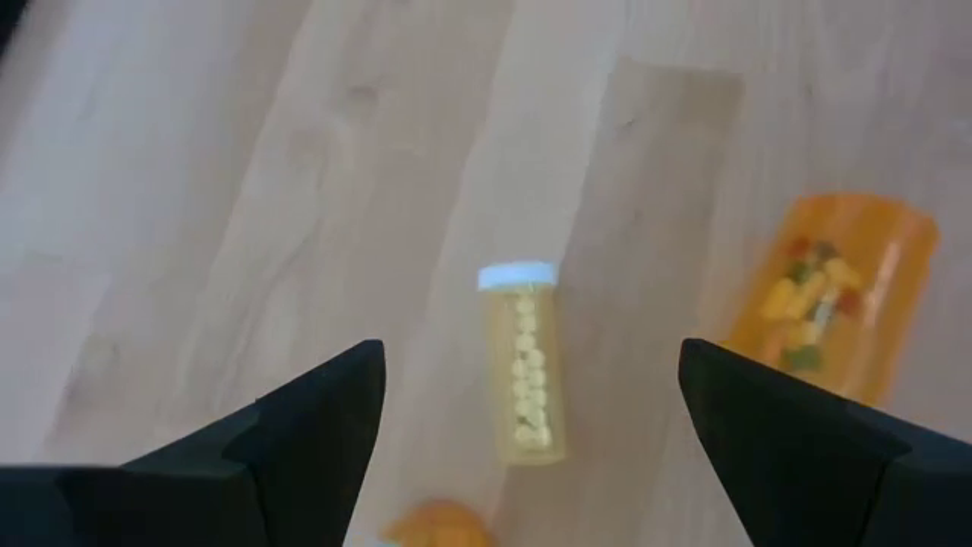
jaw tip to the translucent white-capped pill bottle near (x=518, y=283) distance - 48 millimetres
